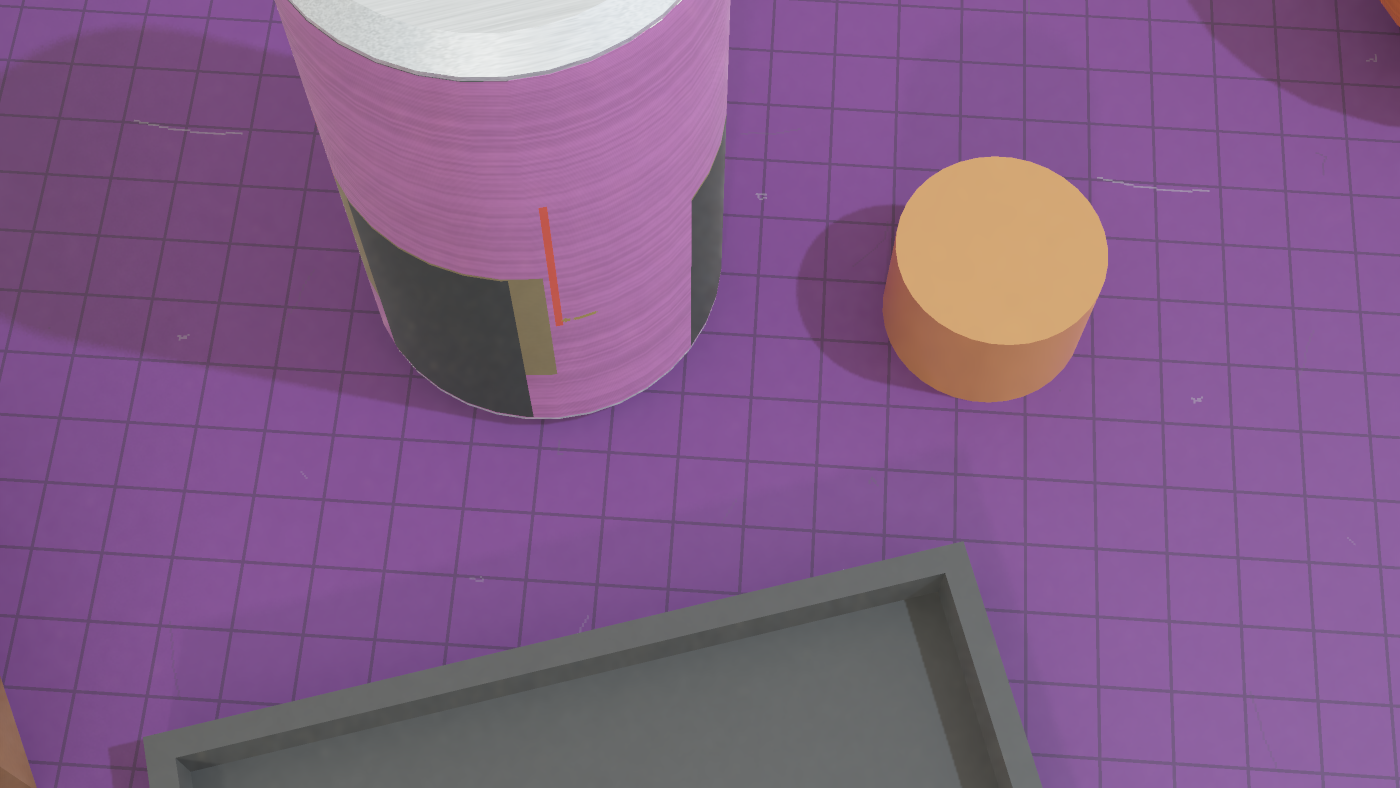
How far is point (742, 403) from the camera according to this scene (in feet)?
1.177

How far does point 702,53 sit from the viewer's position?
0.897ft

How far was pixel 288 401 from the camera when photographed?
358 mm

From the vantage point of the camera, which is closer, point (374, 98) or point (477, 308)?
point (374, 98)

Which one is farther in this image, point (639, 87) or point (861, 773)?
point (861, 773)

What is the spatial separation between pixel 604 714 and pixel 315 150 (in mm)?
128

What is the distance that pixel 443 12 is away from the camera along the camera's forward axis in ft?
0.811

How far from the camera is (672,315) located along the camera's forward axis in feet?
1.104

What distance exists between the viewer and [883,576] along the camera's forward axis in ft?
1.086

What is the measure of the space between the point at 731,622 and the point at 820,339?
6.3 centimetres

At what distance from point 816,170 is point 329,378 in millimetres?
102

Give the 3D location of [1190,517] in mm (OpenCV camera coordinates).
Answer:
(89, 22, 350)

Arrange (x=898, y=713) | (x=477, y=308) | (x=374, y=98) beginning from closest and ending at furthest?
(x=374, y=98) → (x=477, y=308) → (x=898, y=713)

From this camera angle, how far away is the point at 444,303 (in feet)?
1.031

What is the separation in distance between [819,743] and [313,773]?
86 mm

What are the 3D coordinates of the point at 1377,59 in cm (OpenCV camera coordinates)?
(13.7, -6.8, 38.9)

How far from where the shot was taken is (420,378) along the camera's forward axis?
0.360 meters

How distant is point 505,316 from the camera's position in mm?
313

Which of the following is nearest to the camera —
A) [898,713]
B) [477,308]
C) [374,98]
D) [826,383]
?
[374,98]

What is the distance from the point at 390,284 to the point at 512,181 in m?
0.057

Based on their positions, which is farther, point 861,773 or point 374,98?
point 861,773

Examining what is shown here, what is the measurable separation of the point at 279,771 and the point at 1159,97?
213 millimetres

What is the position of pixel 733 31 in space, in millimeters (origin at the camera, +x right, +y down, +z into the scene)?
(7, -74, 391)
